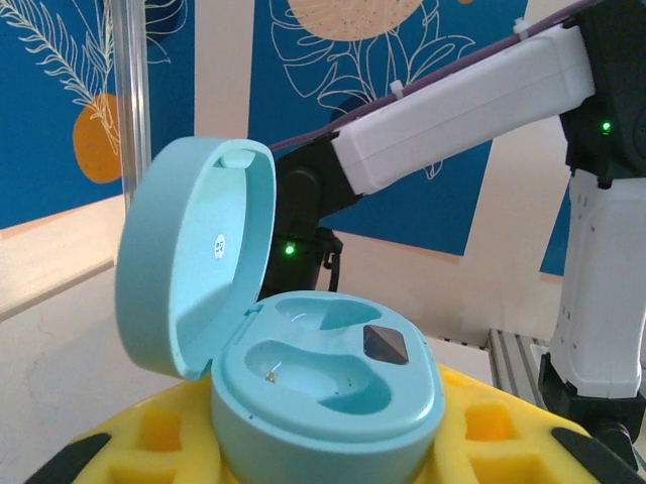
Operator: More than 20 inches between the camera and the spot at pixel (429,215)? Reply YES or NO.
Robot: YES
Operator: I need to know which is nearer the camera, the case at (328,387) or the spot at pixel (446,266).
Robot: the case at (328,387)
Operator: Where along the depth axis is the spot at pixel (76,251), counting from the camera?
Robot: 28.0 inches
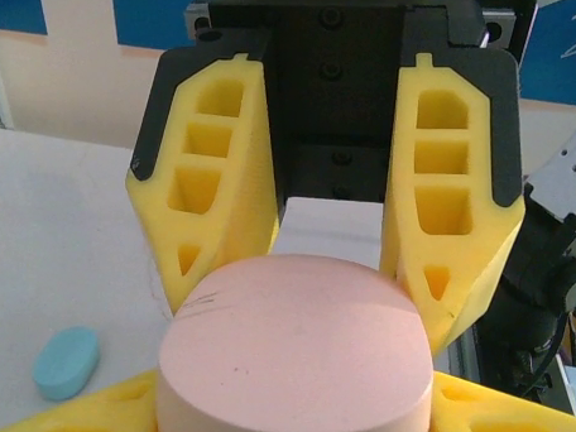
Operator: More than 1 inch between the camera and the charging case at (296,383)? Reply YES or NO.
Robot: YES
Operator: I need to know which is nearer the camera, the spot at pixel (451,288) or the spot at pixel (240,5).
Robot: the spot at pixel (451,288)
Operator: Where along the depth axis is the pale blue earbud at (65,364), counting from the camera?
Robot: 15.5 inches
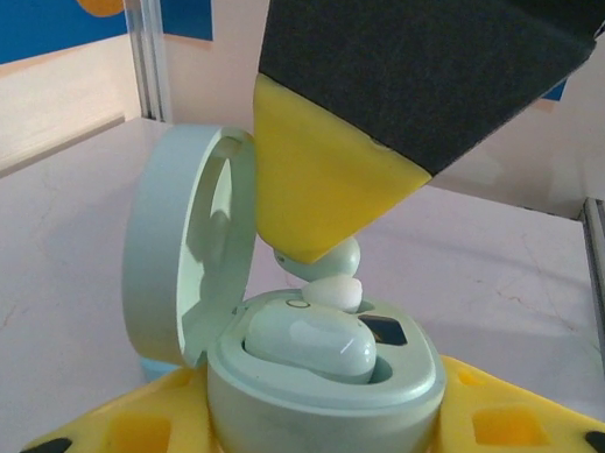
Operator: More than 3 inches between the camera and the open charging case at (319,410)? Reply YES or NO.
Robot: NO
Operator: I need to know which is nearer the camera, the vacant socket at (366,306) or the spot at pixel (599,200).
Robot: the vacant socket at (366,306)
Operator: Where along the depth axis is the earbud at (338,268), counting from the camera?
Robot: 4.0 inches
